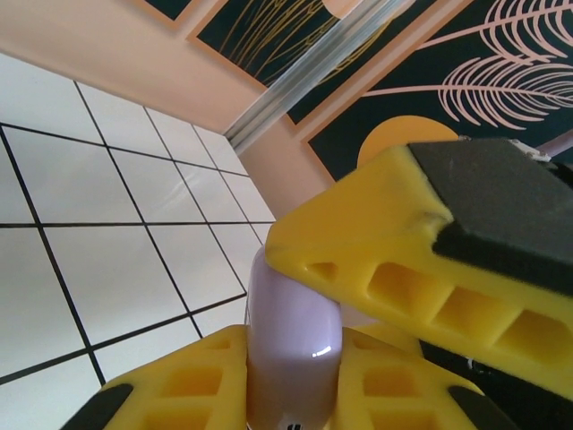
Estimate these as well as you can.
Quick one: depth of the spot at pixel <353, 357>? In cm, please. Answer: I'd say 7.3 cm.
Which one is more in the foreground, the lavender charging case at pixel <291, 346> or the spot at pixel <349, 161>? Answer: Pretty sure it's the lavender charging case at pixel <291, 346>.
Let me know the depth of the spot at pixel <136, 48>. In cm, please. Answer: The camera is 44.5 cm from the spot at pixel <136, 48>.
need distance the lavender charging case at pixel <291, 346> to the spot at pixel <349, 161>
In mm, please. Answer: Best guess: 600 mm.
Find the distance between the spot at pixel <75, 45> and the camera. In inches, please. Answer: About 15.6 in.
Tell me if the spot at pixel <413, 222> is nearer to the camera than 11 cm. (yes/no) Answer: yes
